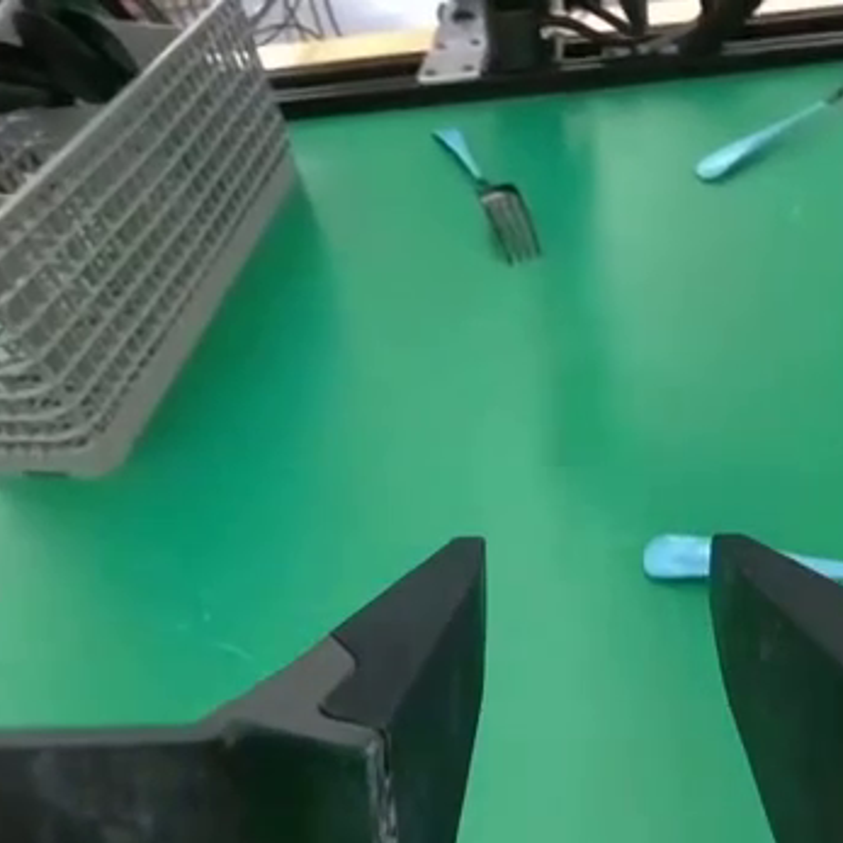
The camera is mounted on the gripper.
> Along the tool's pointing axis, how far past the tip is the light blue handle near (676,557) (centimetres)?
Around 18.6 cm.
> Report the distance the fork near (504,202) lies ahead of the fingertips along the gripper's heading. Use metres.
Around 0.417 m.
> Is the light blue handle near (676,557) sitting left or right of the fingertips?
Right.
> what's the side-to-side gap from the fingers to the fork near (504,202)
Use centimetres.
Left by 3.0 cm.
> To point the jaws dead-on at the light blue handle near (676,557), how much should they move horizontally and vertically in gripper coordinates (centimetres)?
Right by 4.7 cm, down by 9.5 cm.
